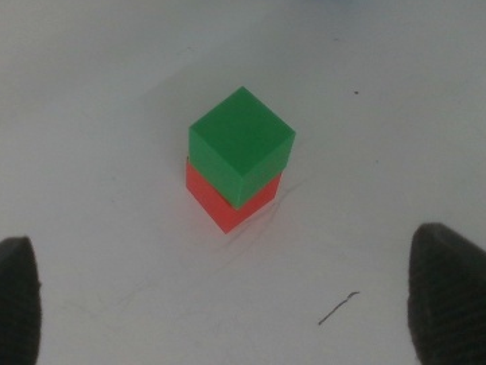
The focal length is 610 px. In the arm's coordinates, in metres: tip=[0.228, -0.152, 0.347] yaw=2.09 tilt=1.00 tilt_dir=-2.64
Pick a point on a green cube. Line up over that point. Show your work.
Green cube: at (240, 138)
Spot straight below the gripper: below the picture
Offset right in the picture ≈ 0.018 m
Offset up in the picture ≈ 0.171 m
Picture right, in the arm's axes = (cos(yaw), sin(yaw)) = (cos(2.09), sin(2.09)) = (-0.496, 0.868)
Picture up, in the arm's axes = (-sin(yaw), cos(yaw)) = (-0.868, -0.496)
Move = offset right * picture right + offset up * picture up = 0.018 * (-0.496, 0.868) + 0.171 * (-0.868, -0.496) = (-0.157, -0.069) m
New position = tip + move = (0.228, -0.152) + (-0.157, -0.069) = (0.071, -0.221) m
Length of the move = sqrt((-0.157)^2 + (-0.069)^2) = 0.171 m
Already lined up (within 0.02 m)? 0.171 >= 0.02, so no
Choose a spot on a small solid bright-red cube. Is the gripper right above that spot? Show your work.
Small solid bright-red cube: at (228, 217)
Spot straight below the gripper: below the picture
Offset right in the picture ≈ 0.011 m
Offset up in the picture ≈ 0.157 m
Picture right, in the arm's axes = (cos(yaw), sin(yaw)) = (cos(2.09), sin(2.09)) = (-0.496, 0.868)
Picture up, in the arm's axes = (-sin(yaw), cos(yaw)) = (-0.868, -0.496)
Move = offset right * picture right + offset up * picture up = 0.011 * (-0.496, 0.868) + 0.157 * (-0.868, -0.496) = (-0.142, -0.068) m
New position = tip + move = (0.228, -0.152) + (-0.142, -0.068) = (0.086, -0.220) m
Length of the move = sqrt((-0.142)^2 + (-0.068)^2) = 0.157 m
Lined up (within 0.02 m)? 0.157 >= 0.02, so no
